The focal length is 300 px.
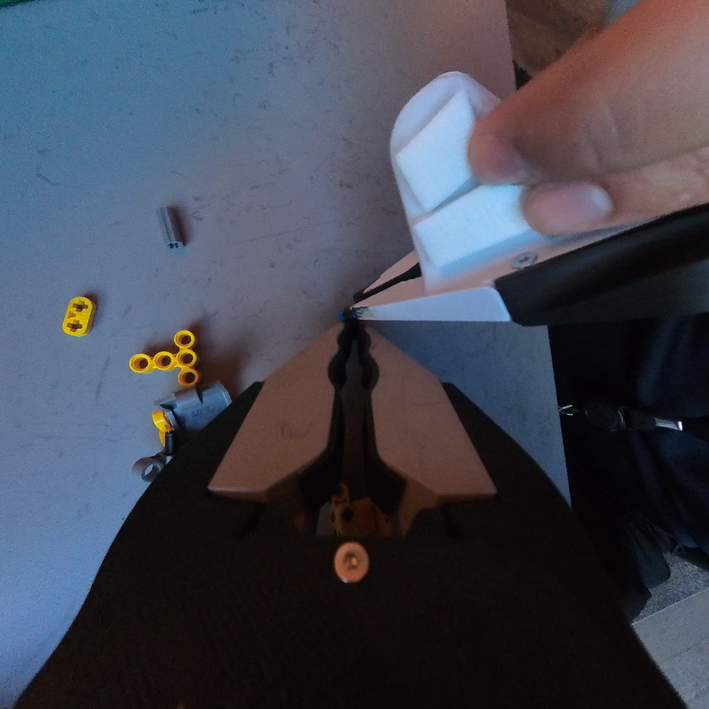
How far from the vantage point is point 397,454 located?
73 millimetres

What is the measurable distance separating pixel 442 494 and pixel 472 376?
123mm

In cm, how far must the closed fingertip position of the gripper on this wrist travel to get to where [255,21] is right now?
17.1

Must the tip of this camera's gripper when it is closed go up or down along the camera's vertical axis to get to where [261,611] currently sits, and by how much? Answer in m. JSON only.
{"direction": "down", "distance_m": 0.053}

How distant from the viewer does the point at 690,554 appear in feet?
1.278

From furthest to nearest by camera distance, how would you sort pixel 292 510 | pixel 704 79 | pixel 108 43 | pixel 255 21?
pixel 255 21
pixel 108 43
pixel 292 510
pixel 704 79

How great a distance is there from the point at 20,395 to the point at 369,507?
14.8 centimetres

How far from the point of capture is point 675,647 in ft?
3.642

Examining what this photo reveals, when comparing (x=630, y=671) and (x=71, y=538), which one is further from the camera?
(x=71, y=538)

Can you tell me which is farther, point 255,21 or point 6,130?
point 255,21

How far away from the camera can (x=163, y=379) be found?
0.126 m

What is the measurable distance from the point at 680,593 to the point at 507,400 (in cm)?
178.3

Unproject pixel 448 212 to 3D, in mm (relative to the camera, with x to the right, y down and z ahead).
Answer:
(24, -37, 76)

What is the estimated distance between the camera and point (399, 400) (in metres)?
0.089

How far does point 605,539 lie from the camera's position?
11.46 inches

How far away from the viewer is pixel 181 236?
0.443ft

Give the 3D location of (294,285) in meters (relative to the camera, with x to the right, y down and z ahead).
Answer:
(-0.030, -0.034, 0.149)

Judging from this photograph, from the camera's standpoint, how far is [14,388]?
111 millimetres

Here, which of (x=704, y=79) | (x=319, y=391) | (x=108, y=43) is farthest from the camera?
(x=108, y=43)

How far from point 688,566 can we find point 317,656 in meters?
1.948

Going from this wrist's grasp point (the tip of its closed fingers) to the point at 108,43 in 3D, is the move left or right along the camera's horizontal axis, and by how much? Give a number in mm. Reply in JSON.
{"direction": "left", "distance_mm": 111}

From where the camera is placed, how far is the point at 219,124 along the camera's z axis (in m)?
0.147

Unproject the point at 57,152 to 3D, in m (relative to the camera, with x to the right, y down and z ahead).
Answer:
(-0.124, -0.084, 0.124)

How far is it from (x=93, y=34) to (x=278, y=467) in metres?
0.207

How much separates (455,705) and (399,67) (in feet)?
0.880

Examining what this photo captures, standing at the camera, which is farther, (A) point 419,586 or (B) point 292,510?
(B) point 292,510

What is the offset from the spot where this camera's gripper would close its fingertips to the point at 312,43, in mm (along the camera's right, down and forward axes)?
(-24, -161, 16)
